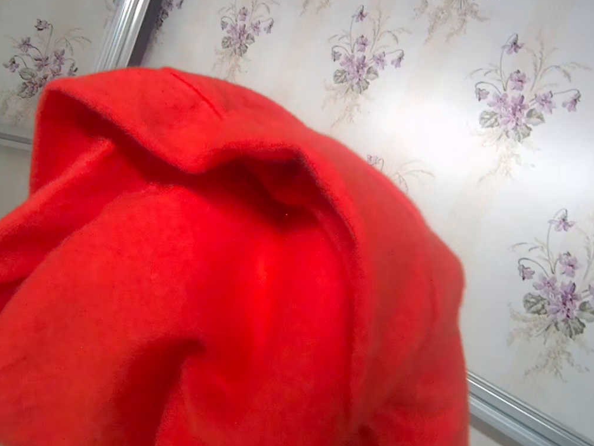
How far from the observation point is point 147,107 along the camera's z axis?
84 millimetres

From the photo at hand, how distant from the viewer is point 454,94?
537 millimetres

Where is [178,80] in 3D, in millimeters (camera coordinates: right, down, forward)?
(-29, -33, 93)

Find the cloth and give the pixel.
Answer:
(187, 317)

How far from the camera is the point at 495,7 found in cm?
52.0

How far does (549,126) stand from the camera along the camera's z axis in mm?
492

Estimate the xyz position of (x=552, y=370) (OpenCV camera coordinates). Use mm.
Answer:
(281, 149, 482)

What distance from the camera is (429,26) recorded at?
55.3 cm

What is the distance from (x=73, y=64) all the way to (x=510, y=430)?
31.36 inches

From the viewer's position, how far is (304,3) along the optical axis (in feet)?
2.074

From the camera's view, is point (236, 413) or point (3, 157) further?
point (3, 157)

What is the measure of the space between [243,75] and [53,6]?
328 mm

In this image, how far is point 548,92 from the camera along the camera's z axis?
493mm

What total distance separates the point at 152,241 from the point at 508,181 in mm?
523

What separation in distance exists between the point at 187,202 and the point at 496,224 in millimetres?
511

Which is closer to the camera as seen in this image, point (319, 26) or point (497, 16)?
point (497, 16)

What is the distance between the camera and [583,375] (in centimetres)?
47.0

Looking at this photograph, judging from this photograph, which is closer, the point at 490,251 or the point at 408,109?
the point at 490,251
